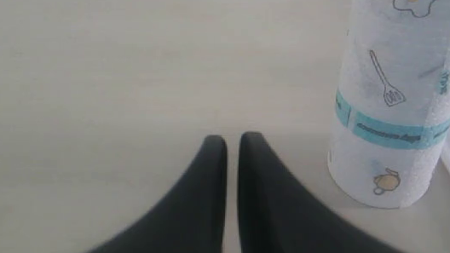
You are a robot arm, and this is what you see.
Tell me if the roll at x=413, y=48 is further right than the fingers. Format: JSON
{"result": true}
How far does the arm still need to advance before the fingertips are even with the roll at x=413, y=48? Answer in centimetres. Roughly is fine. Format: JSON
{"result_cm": 14}
